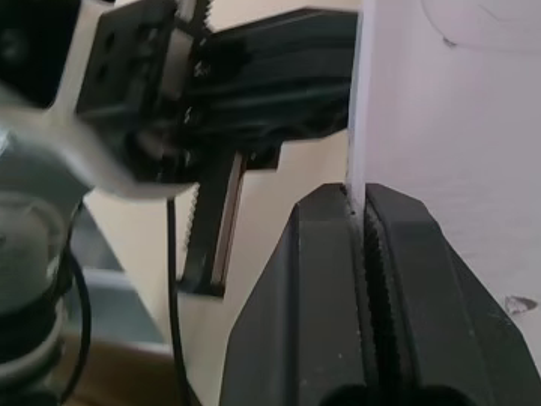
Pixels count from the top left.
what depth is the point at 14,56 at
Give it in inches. In camera coordinates, the point at 14,56 has a depth of 5.5 inches.
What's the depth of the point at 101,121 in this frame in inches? By my estimate, the point at 101,121 is 6.4 inches from the camera.
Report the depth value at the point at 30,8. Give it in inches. The depth of the point at 30,8 is 5.6 inches.
